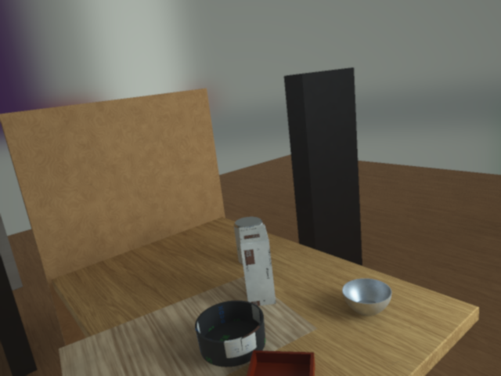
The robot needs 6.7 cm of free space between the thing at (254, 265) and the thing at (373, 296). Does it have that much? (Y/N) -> Y
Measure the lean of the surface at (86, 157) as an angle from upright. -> ~0 degrees
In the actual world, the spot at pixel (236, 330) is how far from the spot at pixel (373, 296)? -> ~28.2 cm
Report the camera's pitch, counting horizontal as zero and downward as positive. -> ~15 degrees
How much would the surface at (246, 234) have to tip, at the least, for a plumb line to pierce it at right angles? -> ~0 degrees
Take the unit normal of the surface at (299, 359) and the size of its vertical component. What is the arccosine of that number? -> ~90 degrees
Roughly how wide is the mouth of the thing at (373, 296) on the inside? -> ~8.9 cm
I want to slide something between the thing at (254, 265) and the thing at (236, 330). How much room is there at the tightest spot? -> ~5.1 cm
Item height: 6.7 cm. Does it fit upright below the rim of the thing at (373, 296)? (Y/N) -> N
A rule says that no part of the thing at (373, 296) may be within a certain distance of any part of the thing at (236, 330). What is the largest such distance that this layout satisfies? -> ~16.2 cm
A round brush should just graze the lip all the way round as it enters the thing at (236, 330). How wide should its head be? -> ~11.5 cm
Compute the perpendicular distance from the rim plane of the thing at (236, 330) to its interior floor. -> ~4.2 cm
